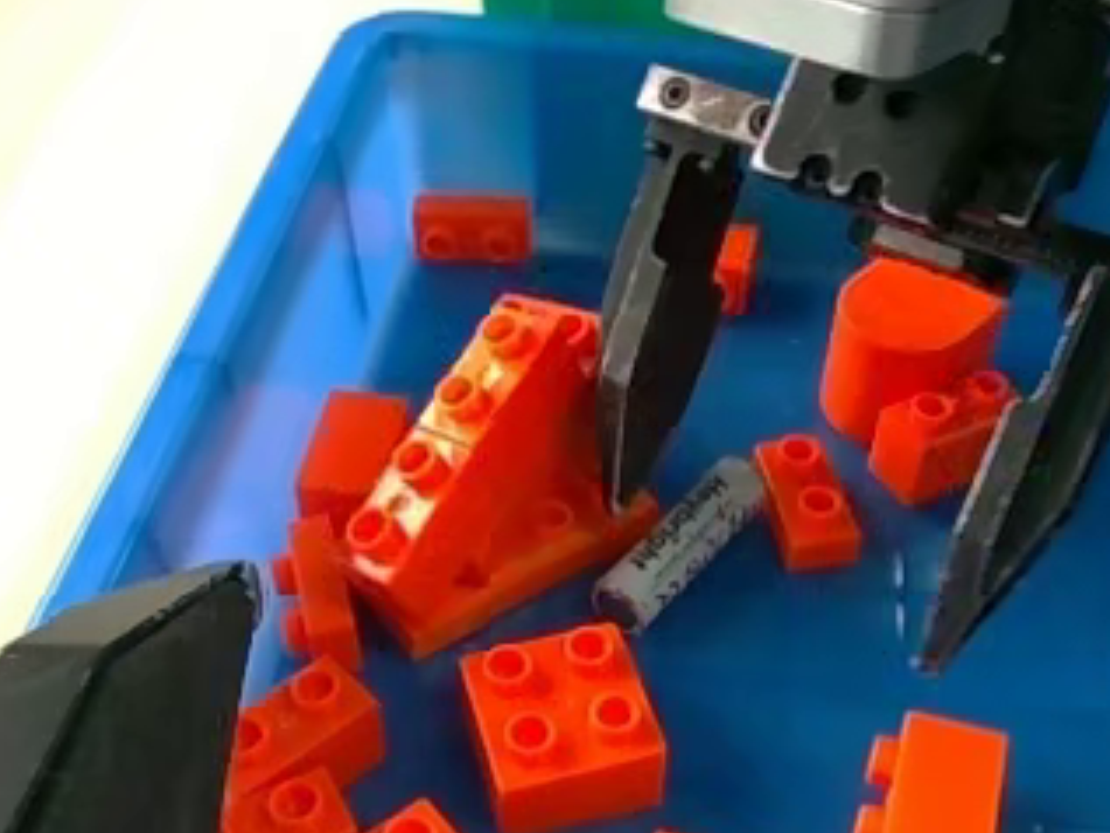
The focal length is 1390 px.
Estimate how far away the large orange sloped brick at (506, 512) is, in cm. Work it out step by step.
Real size ≈ 4.2 cm
Edge pixels: (437, 387), (548, 586)
Size in the image = sqrt((548 - 437)^2 + (586 - 387)^2) = 228 px
Distance from the camera = focal length * real size / size in the image = 1390 * 4.2 / 228 = 25.6 cm
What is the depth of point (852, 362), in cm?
28.9
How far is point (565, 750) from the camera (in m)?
0.23
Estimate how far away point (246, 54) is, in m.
0.41
